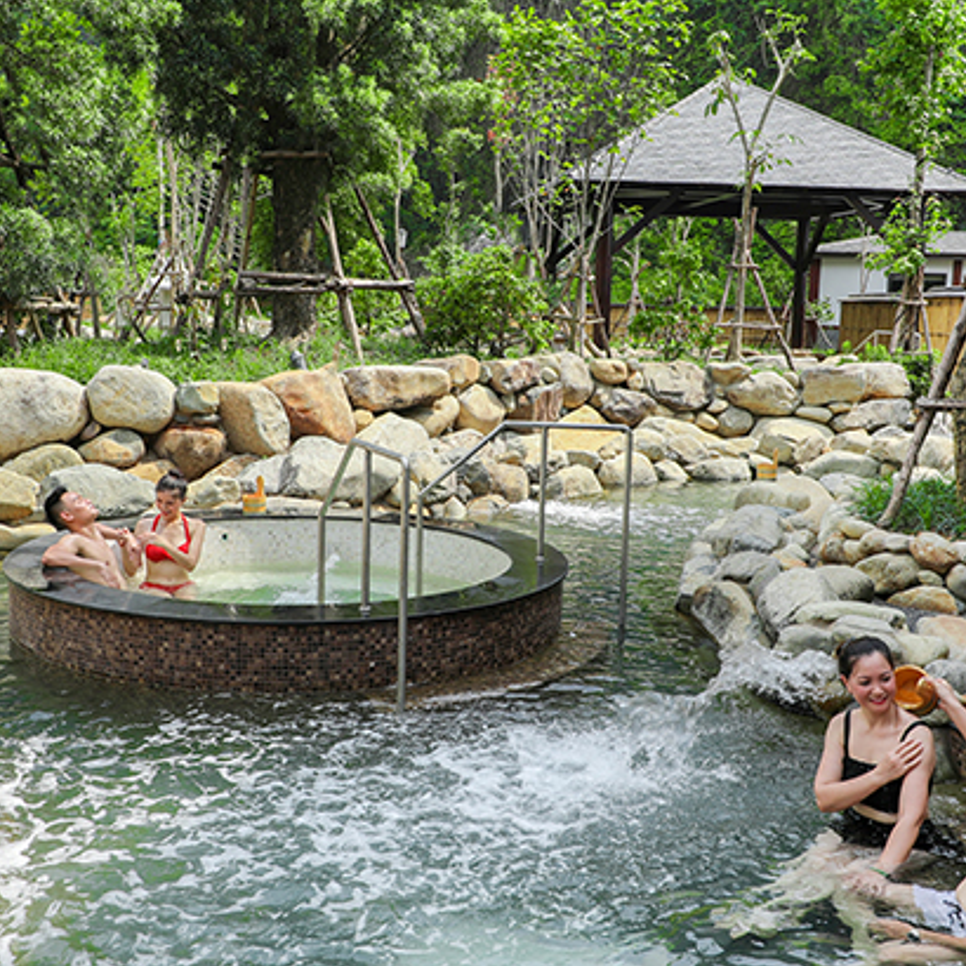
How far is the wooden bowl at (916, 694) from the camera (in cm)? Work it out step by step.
Edge pixels: (916, 666), (916, 716)
Actual span ~ 17.6 cm
Span in pixels = 716 - 666 = 50 px
Focal length ~ 1150 px
Distance = focal length * actual span / span in pixels = 1150 * 17.6 / 50 = 404.8 cm
